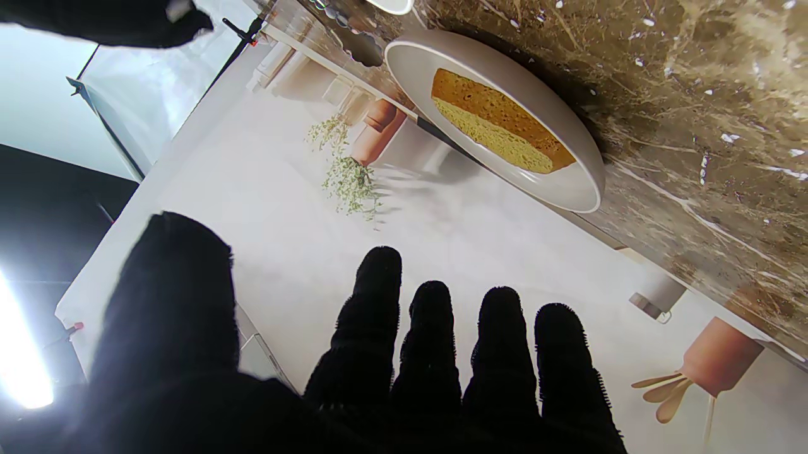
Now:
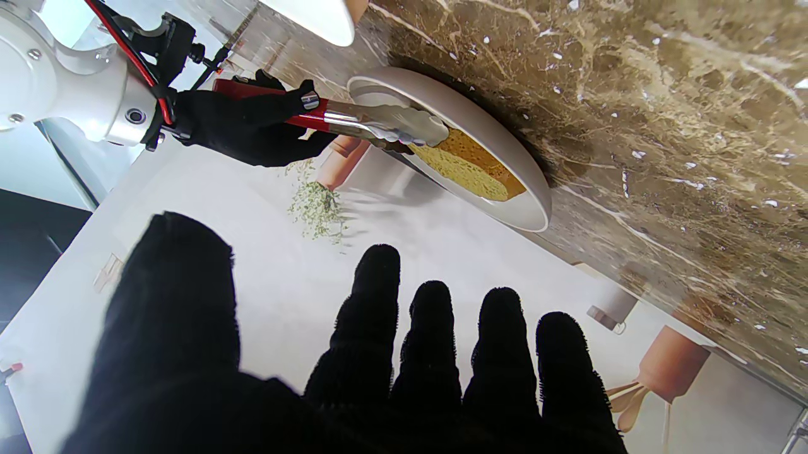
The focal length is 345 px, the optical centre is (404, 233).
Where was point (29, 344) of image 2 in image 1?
[86, 306]
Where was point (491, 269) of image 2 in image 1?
[525, 251]
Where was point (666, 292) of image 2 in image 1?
[726, 284]
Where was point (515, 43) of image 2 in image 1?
[595, 8]
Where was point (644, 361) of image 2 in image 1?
[689, 352]
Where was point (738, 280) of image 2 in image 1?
out of view
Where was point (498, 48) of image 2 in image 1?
[572, 14]
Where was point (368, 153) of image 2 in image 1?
[403, 128]
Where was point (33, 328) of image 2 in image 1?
[88, 291]
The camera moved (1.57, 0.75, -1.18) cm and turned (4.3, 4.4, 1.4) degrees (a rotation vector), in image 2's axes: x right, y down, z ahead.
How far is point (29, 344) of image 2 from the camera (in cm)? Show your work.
In image 1: (86, 306)
Lens distortion: too large to triangulate
Depth ~ 104.1 cm
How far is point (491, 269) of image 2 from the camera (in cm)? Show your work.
In image 1: (525, 251)
Lens distortion: small
Corrected for the turn = (525, 251) rotated by (-4.3, -4.4, -1.4) degrees = (497, 274)
Disparity in x = 497 - 491 = 6 px, too small to triangulate
Depth ~ 69.4 cm
